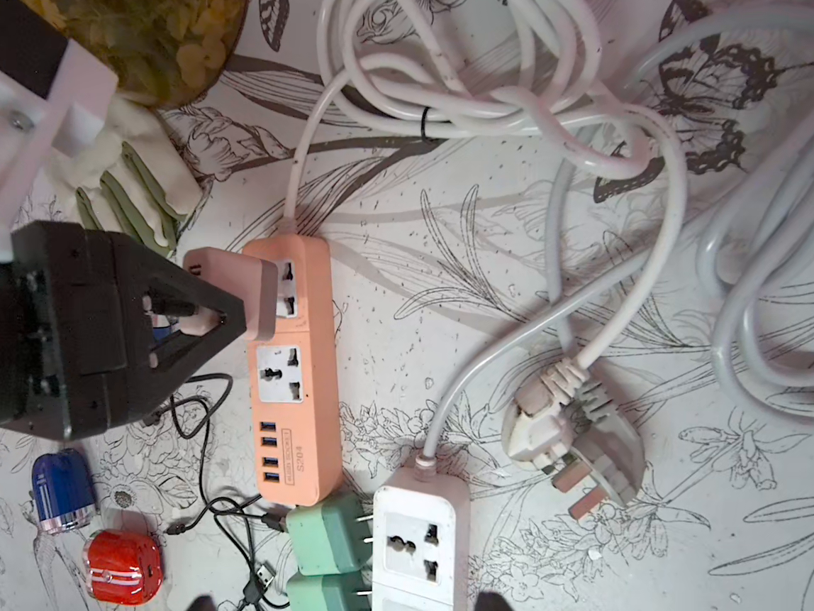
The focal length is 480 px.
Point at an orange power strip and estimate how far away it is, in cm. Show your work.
Location: (293, 367)
Edge pixels: (250, 373), (336, 368)
Size in the image = √((336 − 250)² + (373 − 368)²) = 86 px
Actual size ≈ 5.6 cm
Depth = focal length × actual size / size in the image = 480 × 5.6 / 86 = 31.3 cm
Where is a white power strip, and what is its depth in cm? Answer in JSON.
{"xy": [421, 535], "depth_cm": 26.6}
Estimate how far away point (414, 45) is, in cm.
27.0
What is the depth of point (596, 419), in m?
0.23
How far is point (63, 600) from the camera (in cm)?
49.4
